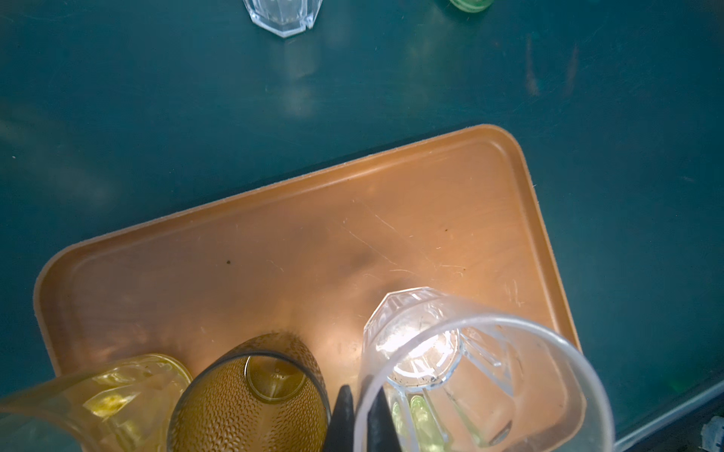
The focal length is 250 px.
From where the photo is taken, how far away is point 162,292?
184 mm

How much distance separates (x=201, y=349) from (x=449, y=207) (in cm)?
22.3

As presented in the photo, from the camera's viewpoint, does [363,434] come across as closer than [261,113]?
Yes

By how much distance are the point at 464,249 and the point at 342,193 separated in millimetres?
115

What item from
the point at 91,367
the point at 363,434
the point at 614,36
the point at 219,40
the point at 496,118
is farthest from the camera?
the point at 614,36

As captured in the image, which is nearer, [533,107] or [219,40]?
[219,40]

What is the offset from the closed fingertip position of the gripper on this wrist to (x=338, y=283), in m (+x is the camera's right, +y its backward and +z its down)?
(-0.014, -0.109, -0.026)

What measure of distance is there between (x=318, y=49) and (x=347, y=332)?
0.221 metres

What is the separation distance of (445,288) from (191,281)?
0.661ft

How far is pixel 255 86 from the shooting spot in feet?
0.667

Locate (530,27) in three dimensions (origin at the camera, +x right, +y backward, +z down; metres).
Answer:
(0.169, -0.246, -0.202)

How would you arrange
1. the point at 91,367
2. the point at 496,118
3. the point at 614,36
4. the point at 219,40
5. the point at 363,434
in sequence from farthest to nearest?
the point at 614,36 > the point at 496,118 > the point at 219,40 > the point at 91,367 > the point at 363,434

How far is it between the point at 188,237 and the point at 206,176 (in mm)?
45

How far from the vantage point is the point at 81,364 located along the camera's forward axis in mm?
173

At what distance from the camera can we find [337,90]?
0.702 feet

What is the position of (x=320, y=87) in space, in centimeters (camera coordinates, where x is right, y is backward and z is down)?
(-3.1, -21.2, -12.7)

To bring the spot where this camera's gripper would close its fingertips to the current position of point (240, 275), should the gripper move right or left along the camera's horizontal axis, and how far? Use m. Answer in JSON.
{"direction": "left", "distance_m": 0.088}

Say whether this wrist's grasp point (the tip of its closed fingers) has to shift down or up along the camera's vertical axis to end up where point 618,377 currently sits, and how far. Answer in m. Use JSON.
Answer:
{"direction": "down", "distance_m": 0.065}

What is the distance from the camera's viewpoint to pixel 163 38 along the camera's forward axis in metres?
0.194

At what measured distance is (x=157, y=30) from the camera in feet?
0.635

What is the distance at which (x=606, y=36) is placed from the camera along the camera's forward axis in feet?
0.854

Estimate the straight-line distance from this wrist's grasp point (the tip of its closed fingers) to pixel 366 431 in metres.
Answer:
0.020

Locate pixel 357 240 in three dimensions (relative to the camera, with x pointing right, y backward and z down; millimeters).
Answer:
(0, -208, -7)

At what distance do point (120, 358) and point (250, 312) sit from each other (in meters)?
0.091

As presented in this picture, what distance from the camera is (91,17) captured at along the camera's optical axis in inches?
7.36

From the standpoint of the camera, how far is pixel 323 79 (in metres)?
0.212

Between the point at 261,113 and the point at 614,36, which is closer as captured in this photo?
the point at 261,113
